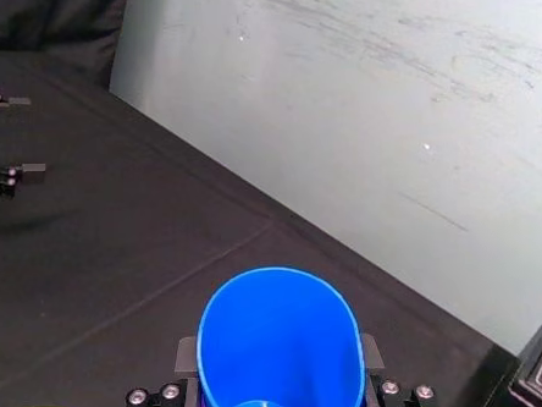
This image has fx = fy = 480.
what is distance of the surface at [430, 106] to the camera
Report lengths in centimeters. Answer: 70.7 centimeters
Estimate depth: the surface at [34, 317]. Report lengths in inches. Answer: 14.8 inches
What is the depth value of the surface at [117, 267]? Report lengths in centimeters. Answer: 44.3 centimeters
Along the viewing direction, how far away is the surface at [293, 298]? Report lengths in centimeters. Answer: 18.2 centimeters
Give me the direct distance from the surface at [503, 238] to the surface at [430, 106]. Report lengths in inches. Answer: 8.4 inches
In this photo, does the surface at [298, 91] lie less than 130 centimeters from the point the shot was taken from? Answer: Yes
